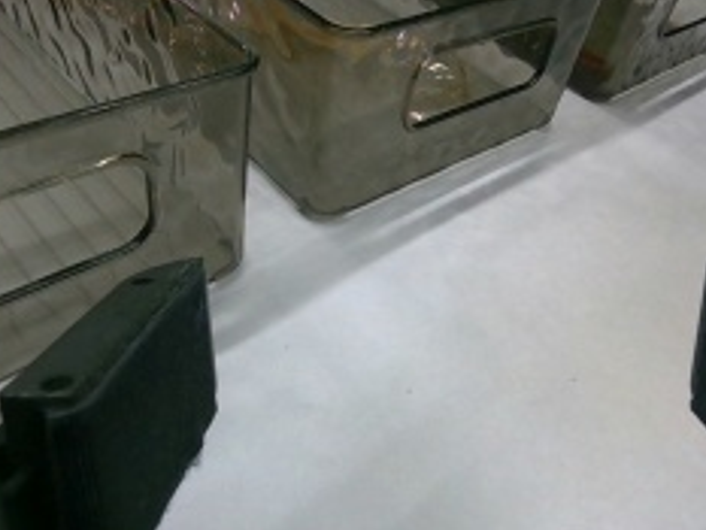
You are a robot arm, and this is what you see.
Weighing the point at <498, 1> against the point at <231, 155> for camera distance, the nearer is the point at <231, 155>.
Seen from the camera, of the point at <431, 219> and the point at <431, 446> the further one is the point at <431, 219>.
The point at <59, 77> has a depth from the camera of 283 mm.
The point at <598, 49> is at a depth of 330 mm.
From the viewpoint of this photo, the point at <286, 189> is 249 mm away.
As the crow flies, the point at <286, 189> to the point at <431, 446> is 113 mm.
